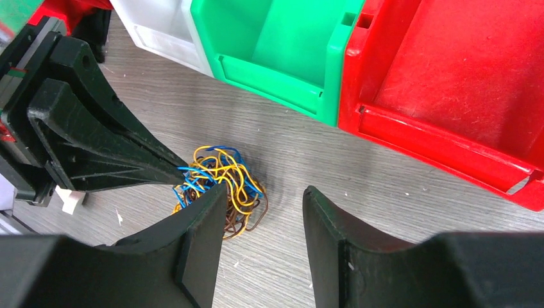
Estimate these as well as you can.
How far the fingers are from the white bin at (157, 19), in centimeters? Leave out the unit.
25.2

